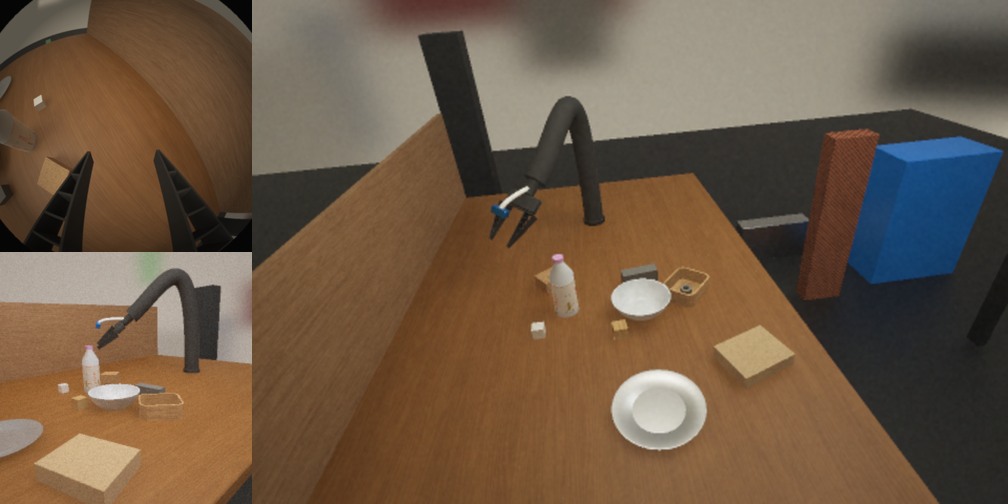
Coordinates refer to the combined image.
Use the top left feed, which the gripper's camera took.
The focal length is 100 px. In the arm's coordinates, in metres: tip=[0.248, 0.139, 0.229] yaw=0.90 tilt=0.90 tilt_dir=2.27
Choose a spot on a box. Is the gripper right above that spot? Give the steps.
Box: pixel (53, 174)
Spot straight below the gripper: (108, 160)
Gap right in the image ≈ -0.131 m
Gap up in the image ≈ -0.043 m
Image right, in the arm's axes = (cos(yaw), sin(yaw)) = (cos(0.90), sin(0.90)) = (0.622, 0.783)
Image up, in the arm's axes = (-sin(yaw), cos(yaw)) = (-0.783, 0.622)
Move = gap right · image right + gap up · image up = -0.131 · (0.622, 0.783) + (-0.043) · (-0.783, 0.622) = (-0.048, -0.129) m
Goal = tip + move = (0.248, 0.139) + (-0.048, -0.129) = (0.200, 0.010) m
Length of the move = √((-0.048)² + (-0.129)²) = 0.138 m
Lined up (within 0.02 m)? 0.138 ≥ 0.02, so no
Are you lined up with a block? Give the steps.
Block: pixel (39, 103)
Spot straight below the gripper: (108, 160)
Gap right in the image ≈ -0.228 m
Gap up in the image ≈ 0.144 m
Image right, in the arm's axes = (cos(yaw), sin(yaw)) = (cos(0.90), sin(0.90)) = (0.622, 0.783)
Image up, in the arm's axes = (-sin(yaw), cos(yaw)) = (-0.783, 0.622)
Move = gap right · image right + gap up · image up = -0.228 · (0.622, 0.783) + 0.144 · (-0.783, 0.622) = (-0.255, -0.089) m
Goal = tip + move = (0.248, 0.139) + (-0.255, -0.089) = (-0.007, 0.050) m
Length of the move = √((-0.255)² + (-0.089)²) = 0.270 m
Lined up (within 0.02 m)? 0.270 ≥ 0.02, so no
